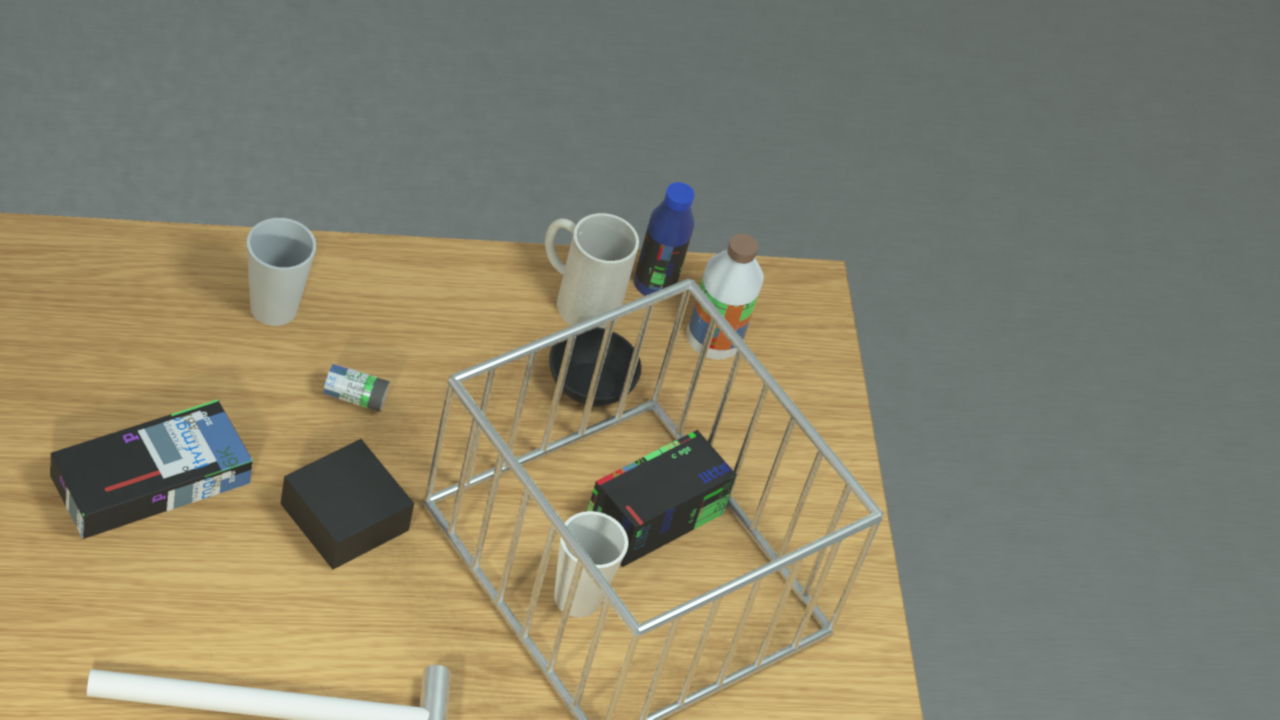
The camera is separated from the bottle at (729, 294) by 281 cm.
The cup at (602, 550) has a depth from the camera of 264 cm.
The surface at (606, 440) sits 280 cm from the camera.
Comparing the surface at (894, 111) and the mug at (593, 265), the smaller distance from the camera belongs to the mug at (593, 265).
